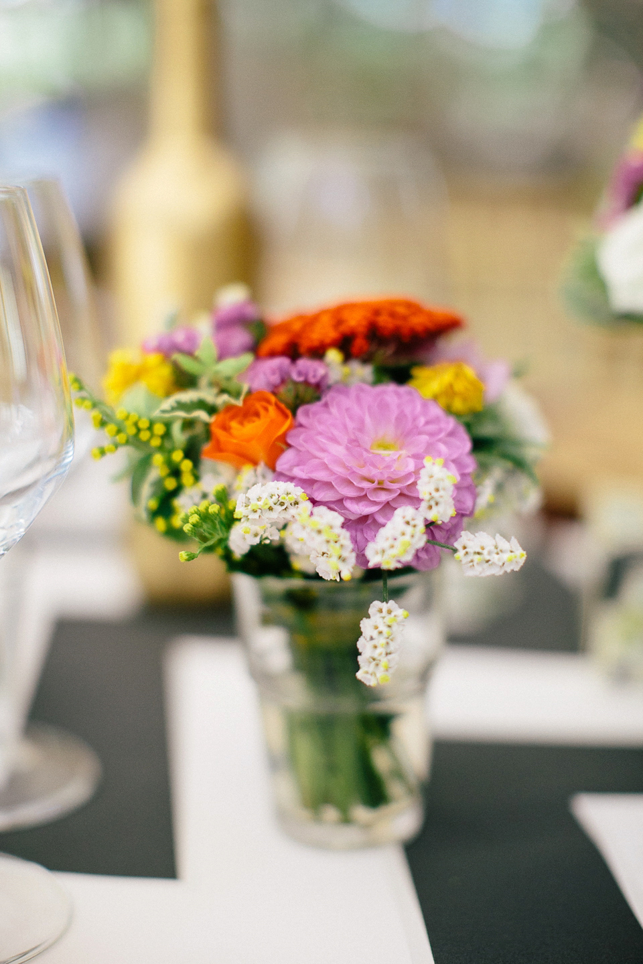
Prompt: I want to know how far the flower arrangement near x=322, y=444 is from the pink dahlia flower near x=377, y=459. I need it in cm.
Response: about 2 cm

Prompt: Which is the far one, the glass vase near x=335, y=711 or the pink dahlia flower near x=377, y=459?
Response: the glass vase

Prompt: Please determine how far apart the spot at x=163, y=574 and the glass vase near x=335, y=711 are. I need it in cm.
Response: about 29 cm

